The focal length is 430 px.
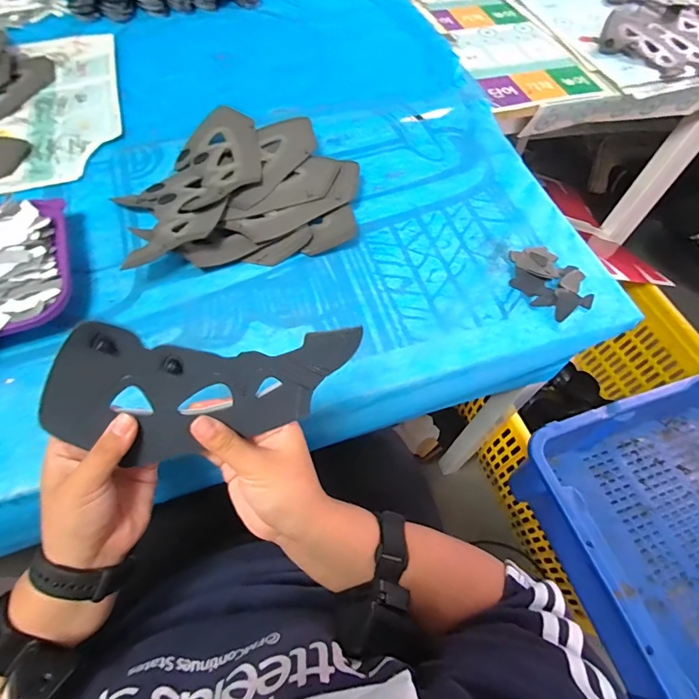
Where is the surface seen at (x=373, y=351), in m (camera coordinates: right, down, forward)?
(0.026, 0.002, 0.454)

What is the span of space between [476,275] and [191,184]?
1.236 ft

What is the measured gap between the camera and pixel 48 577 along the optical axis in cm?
28.3

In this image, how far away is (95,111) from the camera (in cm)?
65.1

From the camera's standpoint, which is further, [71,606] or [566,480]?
[566,480]

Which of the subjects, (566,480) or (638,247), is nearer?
(566,480)

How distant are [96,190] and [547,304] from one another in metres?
0.596

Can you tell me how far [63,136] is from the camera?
618 mm

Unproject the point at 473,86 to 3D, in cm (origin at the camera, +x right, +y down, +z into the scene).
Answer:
(21.1, -44.9, 72.8)

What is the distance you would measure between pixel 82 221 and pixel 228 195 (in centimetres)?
19.8

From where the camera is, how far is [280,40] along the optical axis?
0.831 m

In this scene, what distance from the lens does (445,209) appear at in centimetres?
57.6

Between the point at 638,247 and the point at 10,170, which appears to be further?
the point at 638,247

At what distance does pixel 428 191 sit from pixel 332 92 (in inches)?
12.64

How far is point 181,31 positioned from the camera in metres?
0.812

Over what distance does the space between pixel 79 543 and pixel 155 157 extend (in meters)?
0.531

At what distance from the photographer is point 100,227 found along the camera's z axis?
535 millimetres

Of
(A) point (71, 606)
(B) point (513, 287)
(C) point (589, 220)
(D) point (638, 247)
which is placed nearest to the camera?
(A) point (71, 606)

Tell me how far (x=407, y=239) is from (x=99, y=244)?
14.96 inches

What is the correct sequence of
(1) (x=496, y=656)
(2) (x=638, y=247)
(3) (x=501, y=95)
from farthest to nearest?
(2) (x=638, y=247) > (3) (x=501, y=95) > (1) (x=496, y=656)

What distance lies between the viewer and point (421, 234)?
1.803 feet

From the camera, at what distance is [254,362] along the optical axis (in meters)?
0.270

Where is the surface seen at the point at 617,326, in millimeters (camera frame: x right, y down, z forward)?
(308, -26, 490)
